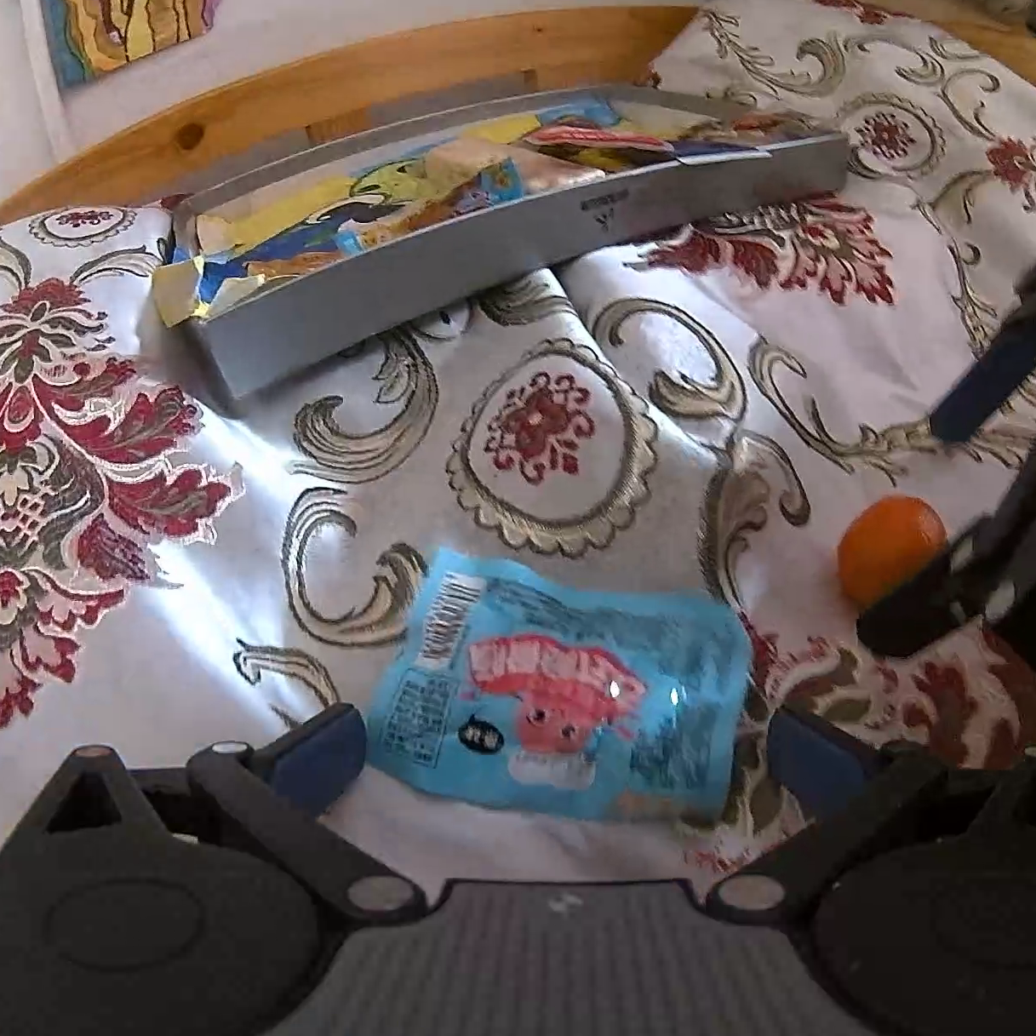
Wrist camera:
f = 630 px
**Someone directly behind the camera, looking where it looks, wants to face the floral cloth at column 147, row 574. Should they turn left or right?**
Left

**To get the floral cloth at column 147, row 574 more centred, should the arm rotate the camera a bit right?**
No

